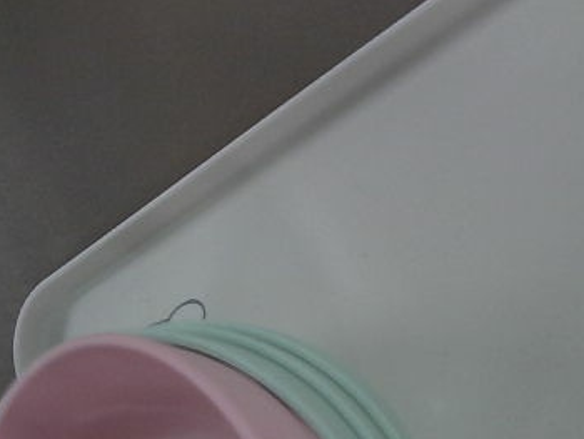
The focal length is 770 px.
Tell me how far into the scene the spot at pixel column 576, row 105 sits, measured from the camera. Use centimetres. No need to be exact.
23 cm
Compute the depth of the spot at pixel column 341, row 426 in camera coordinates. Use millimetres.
223 mm
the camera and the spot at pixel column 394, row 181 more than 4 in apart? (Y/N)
Y
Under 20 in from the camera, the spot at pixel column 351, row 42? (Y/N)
Y
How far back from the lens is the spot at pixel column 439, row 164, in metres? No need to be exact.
0.25 m
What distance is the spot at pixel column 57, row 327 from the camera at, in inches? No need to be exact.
12 in
